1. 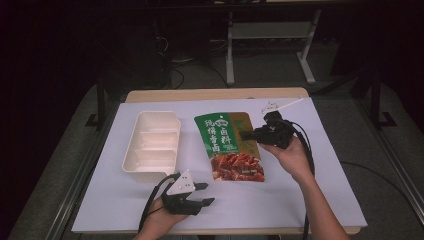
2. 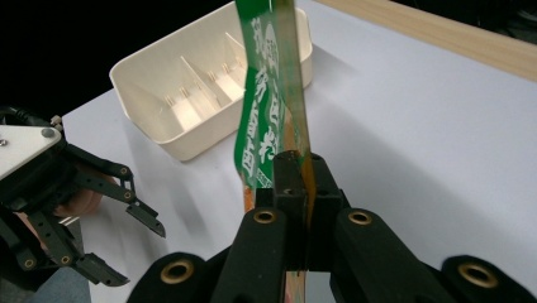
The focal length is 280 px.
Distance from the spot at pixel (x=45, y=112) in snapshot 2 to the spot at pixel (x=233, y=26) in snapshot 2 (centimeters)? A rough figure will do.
Roughly 92 centimeters.
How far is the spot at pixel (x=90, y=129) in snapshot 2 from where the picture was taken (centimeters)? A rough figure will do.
Roughly 44 centimeters.
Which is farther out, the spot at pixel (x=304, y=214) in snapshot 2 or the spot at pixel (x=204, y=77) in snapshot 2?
The spot at pixel (x=204, y=77) in snapshot 2.
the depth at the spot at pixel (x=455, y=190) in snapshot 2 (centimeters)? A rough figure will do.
Roughly 24 centimeters.
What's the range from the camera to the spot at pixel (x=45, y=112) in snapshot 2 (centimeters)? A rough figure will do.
Roughly 96 centimeters.
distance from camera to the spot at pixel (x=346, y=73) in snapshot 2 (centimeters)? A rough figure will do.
Roughly 38 centimeters.
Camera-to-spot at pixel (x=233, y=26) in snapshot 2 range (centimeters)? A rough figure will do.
Roughly 40 centimeters.
